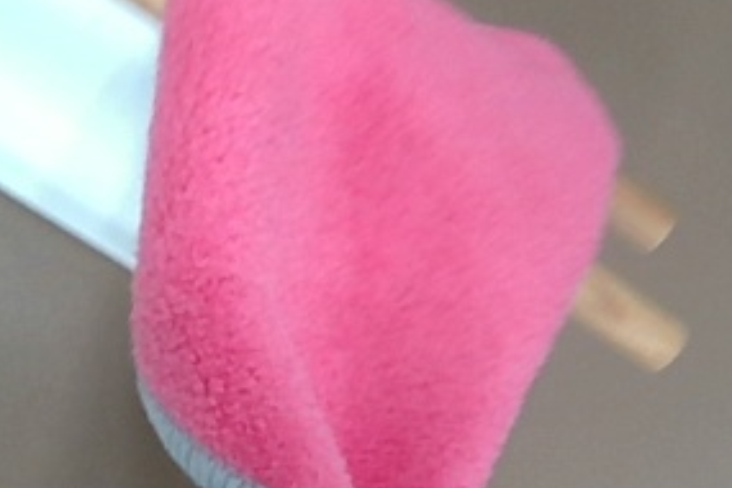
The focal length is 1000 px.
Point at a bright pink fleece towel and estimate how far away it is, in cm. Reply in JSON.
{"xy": [386, 168], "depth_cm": 19.6}
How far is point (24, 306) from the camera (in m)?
0.31
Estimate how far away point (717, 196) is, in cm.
44.0
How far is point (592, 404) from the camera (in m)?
0.40
